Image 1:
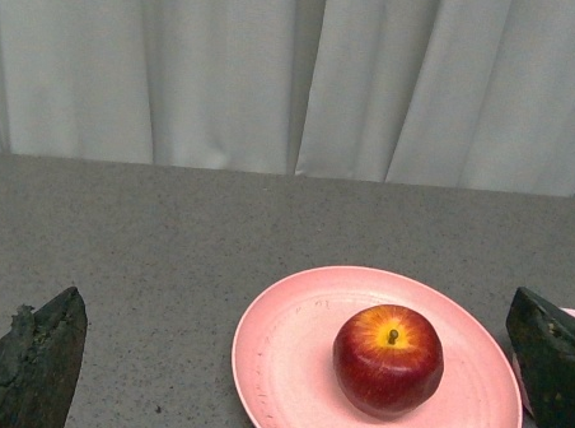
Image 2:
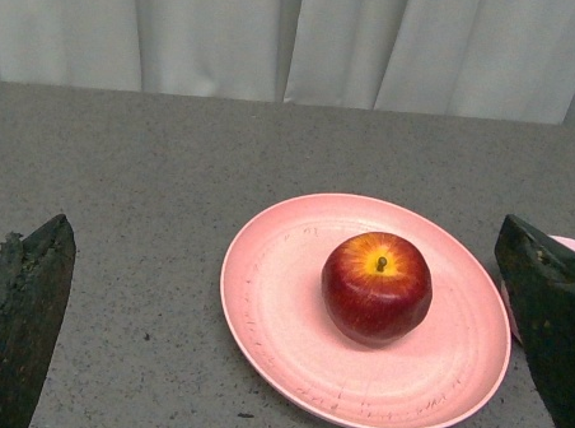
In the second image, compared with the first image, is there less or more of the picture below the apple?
more

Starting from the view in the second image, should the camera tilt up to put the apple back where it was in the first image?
yes

